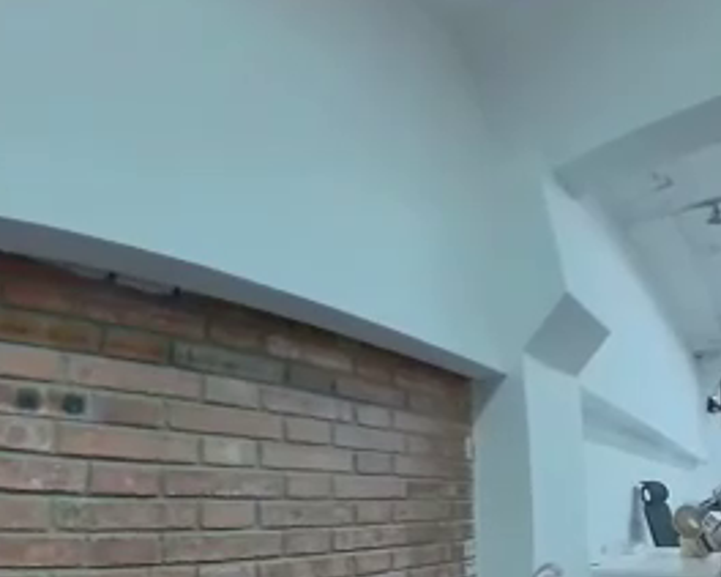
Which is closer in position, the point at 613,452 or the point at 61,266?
the point at 61,266

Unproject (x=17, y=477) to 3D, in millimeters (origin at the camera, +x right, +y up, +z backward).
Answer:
(-528, -239, -472)

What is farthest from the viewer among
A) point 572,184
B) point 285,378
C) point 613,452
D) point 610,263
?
point 610,263

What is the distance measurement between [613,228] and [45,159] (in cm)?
342.0

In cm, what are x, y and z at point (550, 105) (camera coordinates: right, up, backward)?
(69.7, 72.9, -156.8)

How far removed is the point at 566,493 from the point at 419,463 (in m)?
0.546

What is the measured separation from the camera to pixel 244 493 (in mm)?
690

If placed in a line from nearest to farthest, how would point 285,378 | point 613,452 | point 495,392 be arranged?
point 285,378
point 495,392
point 613,452

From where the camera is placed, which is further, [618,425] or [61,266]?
[618,425]

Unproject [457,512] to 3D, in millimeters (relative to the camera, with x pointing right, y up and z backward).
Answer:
(290, -625, -1042)

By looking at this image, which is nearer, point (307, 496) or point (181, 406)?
point (181, 406)

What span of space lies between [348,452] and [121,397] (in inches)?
19.71

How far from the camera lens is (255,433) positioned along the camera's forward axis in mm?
762

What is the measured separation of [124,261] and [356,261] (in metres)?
0.466

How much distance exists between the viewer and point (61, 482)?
20.03 inches

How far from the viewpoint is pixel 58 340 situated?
1.995 ft

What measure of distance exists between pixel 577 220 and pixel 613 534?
173.8 centimetres

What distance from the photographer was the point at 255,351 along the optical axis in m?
0.842

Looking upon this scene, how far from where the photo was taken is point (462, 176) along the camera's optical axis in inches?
56.61

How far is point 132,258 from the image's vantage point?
64.9 centimetres

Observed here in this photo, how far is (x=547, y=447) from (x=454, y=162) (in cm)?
96.4

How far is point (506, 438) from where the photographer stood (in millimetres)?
1121

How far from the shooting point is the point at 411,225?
1120mm
